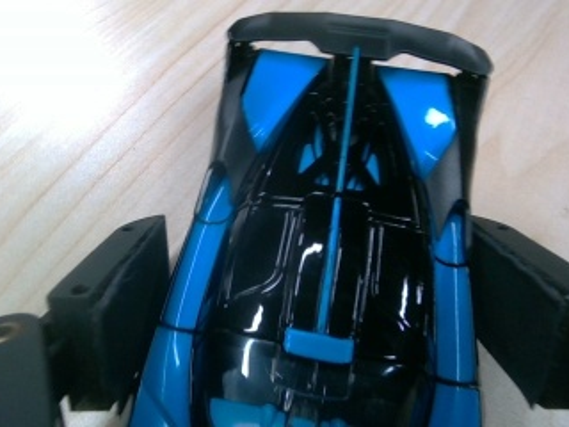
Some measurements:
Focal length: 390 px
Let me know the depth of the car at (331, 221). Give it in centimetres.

About 8 centimetres from the camera.

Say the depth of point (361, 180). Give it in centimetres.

The depth is 8 centimetres.

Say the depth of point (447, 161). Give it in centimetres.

8 centimetres from the camera.

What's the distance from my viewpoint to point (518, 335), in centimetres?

Point (518, 335) sits about 7 centimetres away.

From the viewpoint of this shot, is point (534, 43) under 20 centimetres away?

yep

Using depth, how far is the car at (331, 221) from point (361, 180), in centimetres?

roughly 1 centimetre

